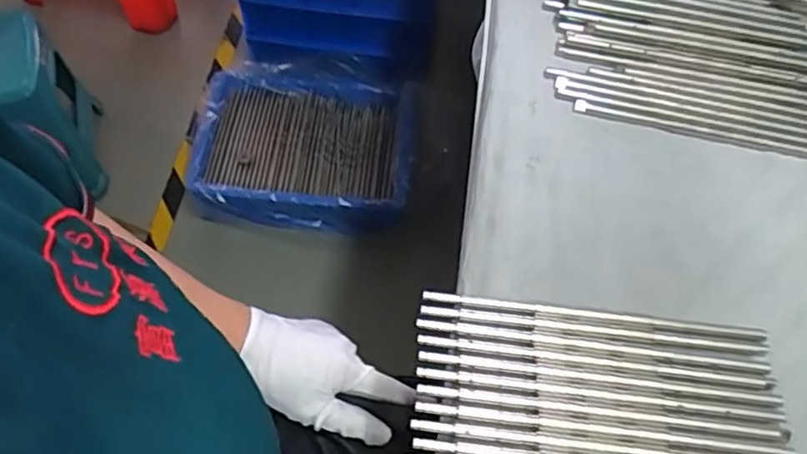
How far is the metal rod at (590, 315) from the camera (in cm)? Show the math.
Endpoints: (422, 296), (766, 337)
True size ≈ 21.4 cm
Size in pixels = √((766 - 422)² + (337 - 296)²) = 346 px
Focal length ≈ 660 px
Depth = focal length × true size / size in pixels = 660 × 21.4 / 346 = 40.8 cm
